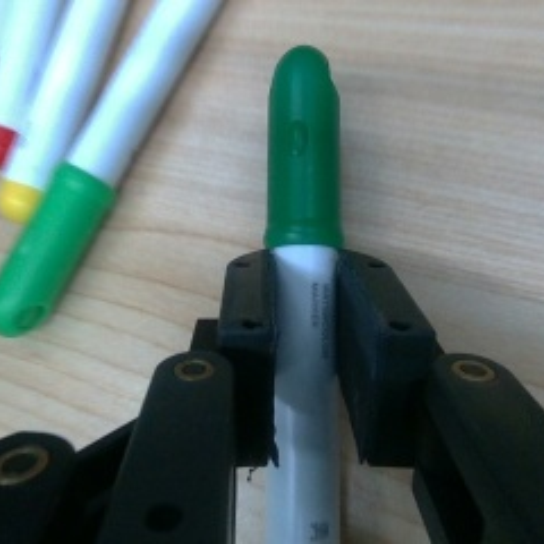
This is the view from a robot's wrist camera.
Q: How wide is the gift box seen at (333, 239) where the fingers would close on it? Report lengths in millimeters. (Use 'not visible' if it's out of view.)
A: not visible
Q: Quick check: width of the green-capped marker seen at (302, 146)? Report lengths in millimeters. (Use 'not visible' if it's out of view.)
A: ~14 mm
